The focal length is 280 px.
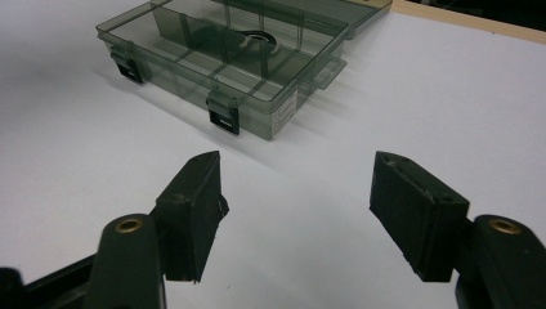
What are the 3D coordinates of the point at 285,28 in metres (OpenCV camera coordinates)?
(0.013, -0.130, 0.291)

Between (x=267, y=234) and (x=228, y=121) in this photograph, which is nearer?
(x=267, y=234)

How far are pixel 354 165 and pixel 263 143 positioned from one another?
70mm

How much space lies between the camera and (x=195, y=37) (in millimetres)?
283

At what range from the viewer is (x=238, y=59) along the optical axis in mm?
267

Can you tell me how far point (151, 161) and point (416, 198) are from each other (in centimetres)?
18.7

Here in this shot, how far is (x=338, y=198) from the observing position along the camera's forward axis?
18.6 cm

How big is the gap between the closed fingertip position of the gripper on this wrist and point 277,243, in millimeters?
74

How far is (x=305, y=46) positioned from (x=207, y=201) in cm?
24.9

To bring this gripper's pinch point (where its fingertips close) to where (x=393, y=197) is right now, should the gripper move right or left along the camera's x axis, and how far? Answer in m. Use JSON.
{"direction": "right", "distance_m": 0.028}

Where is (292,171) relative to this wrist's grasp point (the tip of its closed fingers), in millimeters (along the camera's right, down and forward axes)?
(6, 6, 88)

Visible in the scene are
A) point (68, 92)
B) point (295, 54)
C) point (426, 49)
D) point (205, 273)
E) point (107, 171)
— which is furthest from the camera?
point (426, 49)

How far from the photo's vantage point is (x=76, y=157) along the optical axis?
0.213 meters

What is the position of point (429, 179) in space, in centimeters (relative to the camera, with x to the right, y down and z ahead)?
(4.4, 0.7, 7.8)

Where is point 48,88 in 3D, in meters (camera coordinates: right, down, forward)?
(-0.216, -0.063, 0.267)

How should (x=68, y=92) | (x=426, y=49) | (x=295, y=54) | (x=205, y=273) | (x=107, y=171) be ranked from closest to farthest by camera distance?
(x=205, y=273)
(x=107, y=171)
(x=295, y=54)
(x=68, y=92)
(x=426, y=49)

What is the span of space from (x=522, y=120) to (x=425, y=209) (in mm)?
231

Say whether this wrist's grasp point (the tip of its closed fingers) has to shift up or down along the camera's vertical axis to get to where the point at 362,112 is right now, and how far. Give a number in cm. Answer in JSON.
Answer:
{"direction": "up", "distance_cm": 4.2}

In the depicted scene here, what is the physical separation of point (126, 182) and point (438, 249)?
0.193 meters

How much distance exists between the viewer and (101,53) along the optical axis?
0.998 ft

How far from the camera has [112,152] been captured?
8.47 inches

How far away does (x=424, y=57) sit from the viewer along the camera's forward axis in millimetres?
285

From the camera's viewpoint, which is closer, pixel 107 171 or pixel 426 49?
pixel 107 171

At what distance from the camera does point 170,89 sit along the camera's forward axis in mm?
251

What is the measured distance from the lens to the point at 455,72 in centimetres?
26.8

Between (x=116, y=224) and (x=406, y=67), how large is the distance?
287 mm

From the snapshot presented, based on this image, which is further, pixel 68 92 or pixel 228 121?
pixel 68 92
